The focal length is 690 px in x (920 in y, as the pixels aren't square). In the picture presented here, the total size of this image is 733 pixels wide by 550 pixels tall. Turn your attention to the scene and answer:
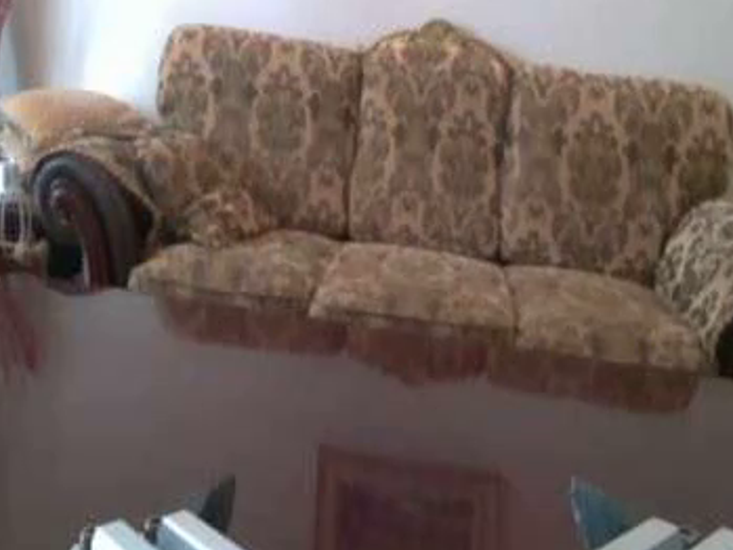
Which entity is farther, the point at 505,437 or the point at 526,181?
the point at 526,181

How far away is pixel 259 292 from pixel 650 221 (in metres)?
1.334

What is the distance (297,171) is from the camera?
245.3 centimetres

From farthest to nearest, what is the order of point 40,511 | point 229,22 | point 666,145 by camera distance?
point 229,22 → point 666,145 → point 40,511

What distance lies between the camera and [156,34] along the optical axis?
2.805m

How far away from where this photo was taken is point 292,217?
2452 millimetres

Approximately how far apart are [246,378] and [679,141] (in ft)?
5.631

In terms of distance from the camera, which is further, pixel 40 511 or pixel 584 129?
pixel 584 129

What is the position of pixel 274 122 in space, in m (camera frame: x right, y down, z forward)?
(-0.334, -0.411, 2.463)

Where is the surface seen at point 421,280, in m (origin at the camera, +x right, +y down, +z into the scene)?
(0.160, 0.012, 2.009)

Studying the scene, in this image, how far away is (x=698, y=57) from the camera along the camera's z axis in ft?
8.391

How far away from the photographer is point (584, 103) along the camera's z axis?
7.709 feet

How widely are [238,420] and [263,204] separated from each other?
1397 mm

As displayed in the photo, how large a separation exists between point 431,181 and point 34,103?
145.5 cm

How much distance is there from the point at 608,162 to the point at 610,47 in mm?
462

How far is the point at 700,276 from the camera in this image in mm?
2000

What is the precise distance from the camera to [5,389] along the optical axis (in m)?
1.113

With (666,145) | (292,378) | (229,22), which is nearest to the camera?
(292,378)

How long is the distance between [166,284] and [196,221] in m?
0.228

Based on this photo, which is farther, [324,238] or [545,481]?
[324,238]

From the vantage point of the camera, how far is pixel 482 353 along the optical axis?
4.822ft

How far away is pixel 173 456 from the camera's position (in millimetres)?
1009

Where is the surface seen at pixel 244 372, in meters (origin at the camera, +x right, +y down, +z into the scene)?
(-0.229, 0.138, 1.281)
